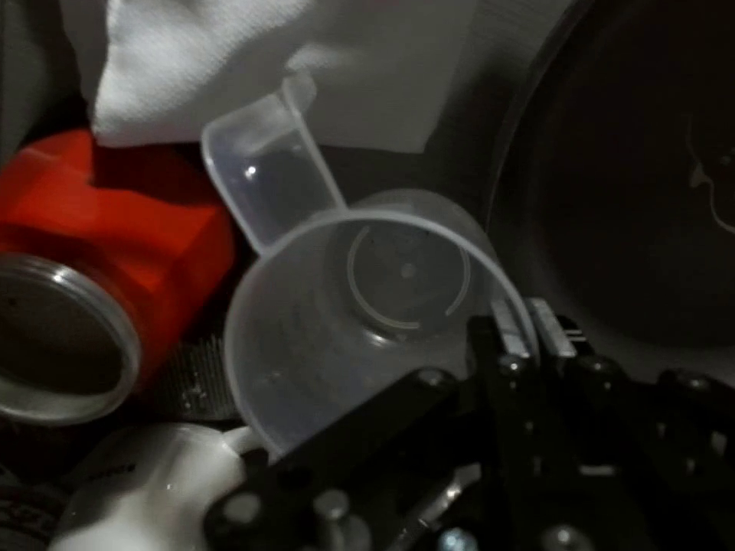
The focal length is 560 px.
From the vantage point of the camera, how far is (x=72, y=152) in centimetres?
22.4

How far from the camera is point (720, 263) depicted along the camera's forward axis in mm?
296

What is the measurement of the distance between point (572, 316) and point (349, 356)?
0.519 feet

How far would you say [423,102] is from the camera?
239 mm

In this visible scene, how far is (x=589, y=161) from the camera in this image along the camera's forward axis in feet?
0.87

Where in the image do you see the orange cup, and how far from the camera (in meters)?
(129, 237), 0.210 meters

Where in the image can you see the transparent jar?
(351, 360)

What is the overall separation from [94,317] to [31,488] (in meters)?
0.27

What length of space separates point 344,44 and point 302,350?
11.4 cm

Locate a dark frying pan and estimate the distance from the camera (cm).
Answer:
(634, 252), 29.5 cm

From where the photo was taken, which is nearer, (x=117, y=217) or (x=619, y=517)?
(x=619, y=517)

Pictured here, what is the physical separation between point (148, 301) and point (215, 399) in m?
0.15

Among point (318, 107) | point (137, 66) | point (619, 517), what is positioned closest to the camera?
point (619, 517)

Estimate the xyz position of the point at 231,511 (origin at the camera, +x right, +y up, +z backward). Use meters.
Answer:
(-0.020, -0.036, -0.086)

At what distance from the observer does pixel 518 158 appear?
9.86 inches

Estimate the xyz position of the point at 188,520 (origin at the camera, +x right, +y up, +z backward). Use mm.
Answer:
(-95, -131, -308)

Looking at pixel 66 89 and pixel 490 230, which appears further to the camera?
pixel 66 89

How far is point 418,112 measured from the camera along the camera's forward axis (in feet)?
0.80

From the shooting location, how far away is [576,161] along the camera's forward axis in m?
0.27

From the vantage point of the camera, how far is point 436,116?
246 mm
